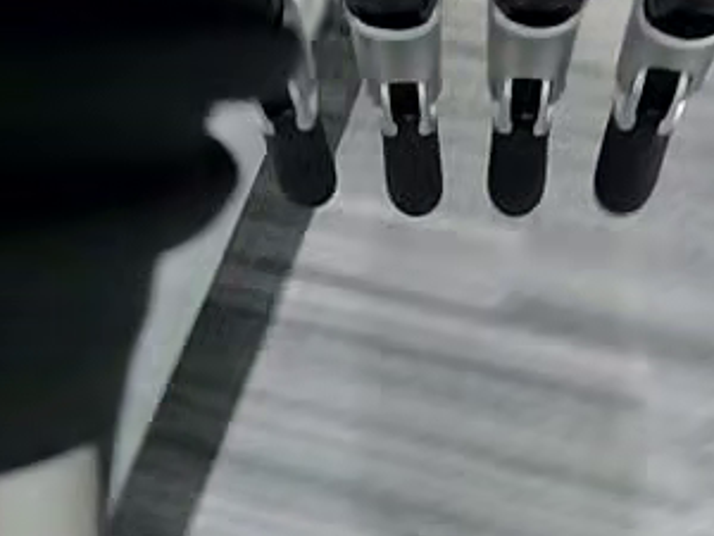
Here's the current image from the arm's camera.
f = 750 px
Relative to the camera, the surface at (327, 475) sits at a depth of 0.588 m.
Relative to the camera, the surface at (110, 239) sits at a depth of 0.069 m.
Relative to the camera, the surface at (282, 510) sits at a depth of 0.583 m.
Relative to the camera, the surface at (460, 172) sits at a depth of 0.686 m.
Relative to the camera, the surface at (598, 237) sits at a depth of 0.628 m.
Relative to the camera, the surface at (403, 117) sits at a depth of 0.163 m.
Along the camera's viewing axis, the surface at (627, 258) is 0.614 m out.
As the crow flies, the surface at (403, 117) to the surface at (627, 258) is 0.501 m.
